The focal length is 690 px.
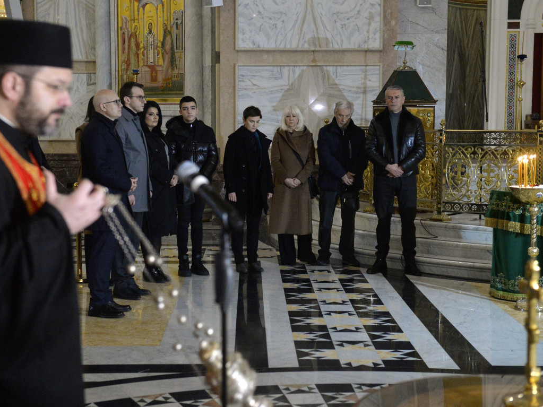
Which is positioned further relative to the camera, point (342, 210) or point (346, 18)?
point (346, 18)

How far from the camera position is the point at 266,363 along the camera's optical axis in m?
4.11

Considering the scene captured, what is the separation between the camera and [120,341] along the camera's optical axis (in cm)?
453

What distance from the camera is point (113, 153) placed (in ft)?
16.2

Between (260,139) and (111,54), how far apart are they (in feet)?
15.6

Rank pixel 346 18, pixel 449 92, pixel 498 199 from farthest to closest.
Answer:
pixel 449 92, pixel 346 18, pixel 498 199

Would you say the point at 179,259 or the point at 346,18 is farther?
the point at 346,18

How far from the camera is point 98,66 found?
34.2 ft

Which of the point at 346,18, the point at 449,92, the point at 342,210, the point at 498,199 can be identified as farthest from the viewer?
the point at 449,92

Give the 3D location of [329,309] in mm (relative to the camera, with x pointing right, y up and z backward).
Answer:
(458, -835, -5439)

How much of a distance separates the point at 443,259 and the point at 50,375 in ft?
18.6

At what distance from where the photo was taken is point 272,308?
215 inches

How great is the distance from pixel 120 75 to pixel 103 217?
244 inches

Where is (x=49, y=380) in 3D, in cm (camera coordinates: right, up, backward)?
(-54, -43, -165)

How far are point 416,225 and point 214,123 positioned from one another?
416 centimetres

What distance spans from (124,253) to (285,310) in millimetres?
1398

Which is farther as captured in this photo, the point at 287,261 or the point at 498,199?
the point at 287,261

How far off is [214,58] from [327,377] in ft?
24.5

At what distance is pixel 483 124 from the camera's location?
13.3 metres

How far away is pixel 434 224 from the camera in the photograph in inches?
285

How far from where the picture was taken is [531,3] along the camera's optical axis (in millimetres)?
12768

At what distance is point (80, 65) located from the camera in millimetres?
10652

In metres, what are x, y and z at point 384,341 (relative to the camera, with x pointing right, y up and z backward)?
(0.74, -0.91, -4.56)
